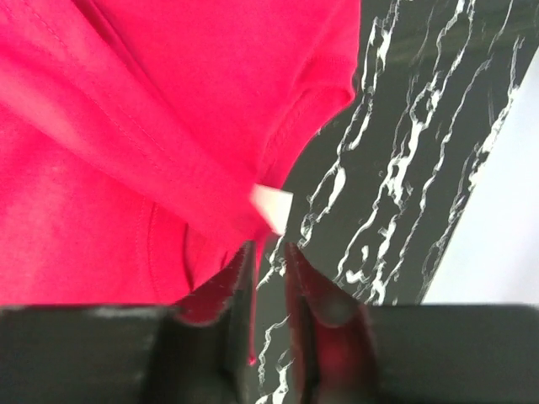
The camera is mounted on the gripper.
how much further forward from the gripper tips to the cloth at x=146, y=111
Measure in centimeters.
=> 5.1
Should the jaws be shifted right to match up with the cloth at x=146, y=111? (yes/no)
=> No.
